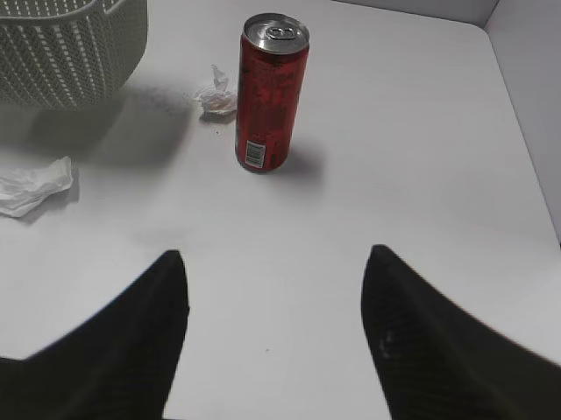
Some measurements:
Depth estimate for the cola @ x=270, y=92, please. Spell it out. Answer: Thirty-six centimetres
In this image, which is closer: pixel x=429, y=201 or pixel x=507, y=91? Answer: Pixel x=429, y=201
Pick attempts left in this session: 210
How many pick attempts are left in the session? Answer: 210 pick attempts
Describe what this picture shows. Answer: Two dark gripper fingers reach over a white table with a red can, crumpled white scraps and part of a grey basket with holes in it.
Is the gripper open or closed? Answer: It is open.
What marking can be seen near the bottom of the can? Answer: There is a barcode printed on a pale label area near its bottom.
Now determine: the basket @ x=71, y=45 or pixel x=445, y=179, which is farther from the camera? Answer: Pixel x=445, y=179
